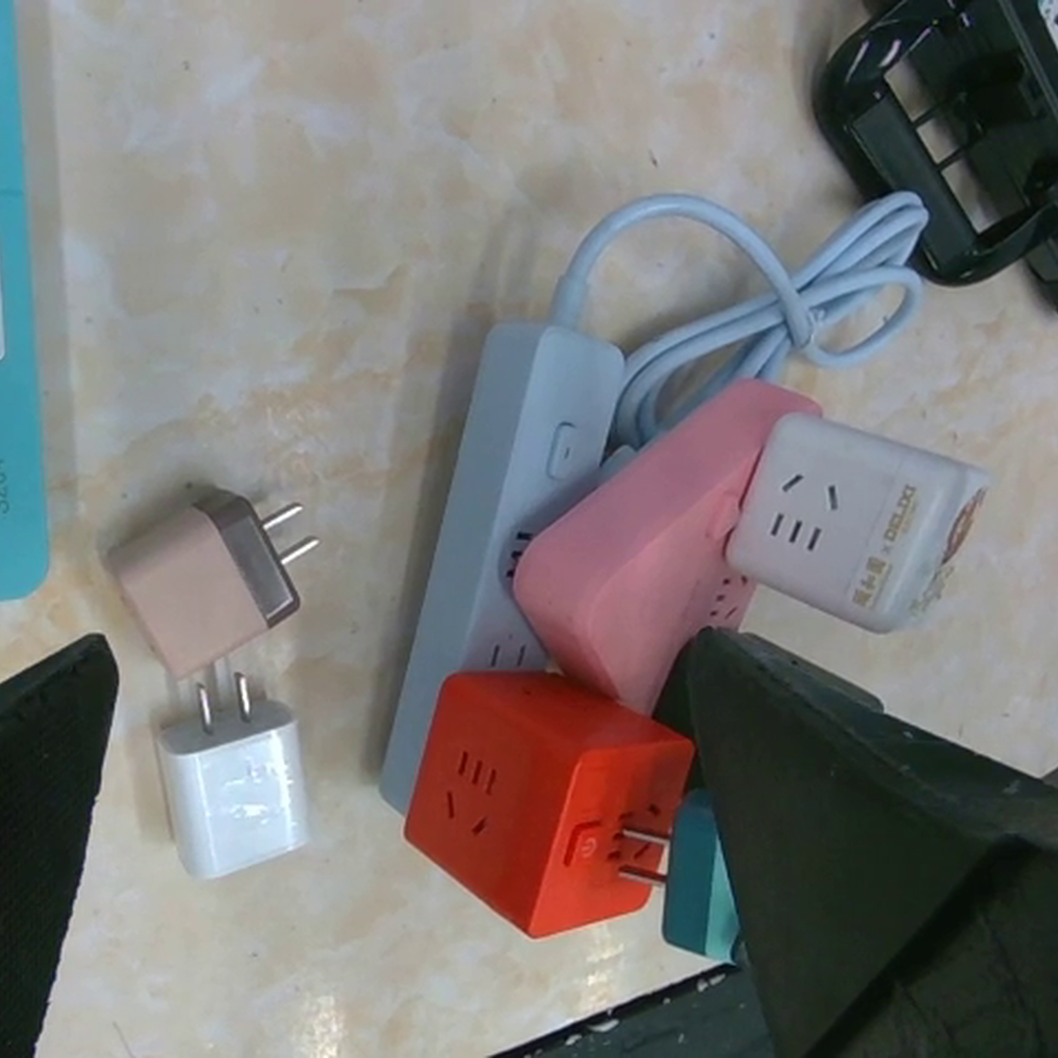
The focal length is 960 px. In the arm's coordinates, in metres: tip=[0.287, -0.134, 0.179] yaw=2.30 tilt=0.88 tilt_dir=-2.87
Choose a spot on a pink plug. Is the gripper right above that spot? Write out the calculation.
Pink plug: at (203, 578)
Where the gripper would land: (173, 550)
Gap right in the picture ≈ 0.008 m
Gap up in the picture ≈ -0.009 m
Picture right, in the arm's axes = (cos(yaw), sin(yaw)) = (cos(2.30), sin(2.30)) = (-0.666, 0.746)
Picture up, in the arm's axes = (-sin(yaw), cos(yaw)) = (-0.746, -0.666)
Move = gap right · picture right + gap up · picture up = 0.008 · (-0.666, 0.746) + (-0.009) · (-0.746, -0.666) = (0.001, 0.012) m
Target = tip + move = (0.287, -0.134) + (0.001, 0.012) = (0.288, -0.122) m
Length of the move = √(0.001² + 0.012²) = 0.012 m
Lined up (within 0.02 m)? 0.012 < 0.02, so yes
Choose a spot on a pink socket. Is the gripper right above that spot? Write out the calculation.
Pink socket: at (635, 563)
Where the gripper would land: (173, 550)
Gap right in the picture ≈ 0.127 m
Gap up in the picture ≈ -0.005 m
Picture right, in the arm's axes = (cos(yaw), sin(yaw)) = (cos(2.30), sin(2.30)) = (-0.666, 0.746)
Picture up, in the arm's axes = (-sin(yaw), cos(yaw)) = (-0.746, -0.666)
Move = gap right · picture right + gap up · picture up = 0.127 · (-0.666, 0.746) + (-0.005) · (-0.746, -0.666) = (-0.081, 0.098) m
Target = tip + move = (0.287, -0.134) + (-0.081, 0.098) = (0.206, -0.036) m
Length of the move = √((-0.081)² + 0.098²) = 0.127 m
Lined up (within 0.02 m)? 0.127 ≥ 0.02, so no
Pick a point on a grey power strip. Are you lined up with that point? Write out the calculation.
Grey power strip: at (494, 532)
Where the gripper would land: (173, 550)
Gap right in the picture ≈ 0.098 m
Gap up in the picture ≈ 0.002 m
Picture right, in the arm's axes = (cos(yaw), sin(yaw)) = (cos(2.30), sin(2.30)) = (-0.666, 0.746)
Picture up, in the arm's axes = (-sin(yaw), cos(yaw)) = (-0.746, -0.666)
Move = gap right · picture right + gap up · picture up = 0.098 · (-0.666, 0.746) + 0.002 · (-0.746, -0.666) = (-0.067, 0.072) m
Target = tip + move = (0.287, -0.134) + (-0.067, 0.072) = (0.220, -0.062) m
Length of the move = √((-0.067)² + 0.072²) = 0.098 m
Lined up (within 0.02 m)? 0.098 ≥ 0.02, so no
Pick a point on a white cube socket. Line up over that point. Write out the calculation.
White cube socket: at (858, 519)
Where the gripper would land: (173, 550)
Gap right in the picture ≈ 0.193 m
Gap up in the picture ≈ 0.009 m
Picture right, in the arm's axes = (cos(yaw), sin(yaw)) = (cos(2.30), sin(2.30)) = (-0.666, 0.746)
Picture up, in the arm's axes = (-sin(yaw), cos(yaw)) = (-0.746, -0.666)
Move = gap right · picture right + gap up · picture up = 0.193 · (-0.666, 0.746) + 0.009 · (-0.746, -0.666) = (-0.135, 0.138) m
Target = tip + move = (0.287, -0.134) + (-0.135, 0.138) = (0.152, 0.004) m
Length of the move = √((-0.135)² + 0.138²) = 0.193 m
Lined up before the move (within 0.02 m)? 0.193 ≥ 0.02, so no
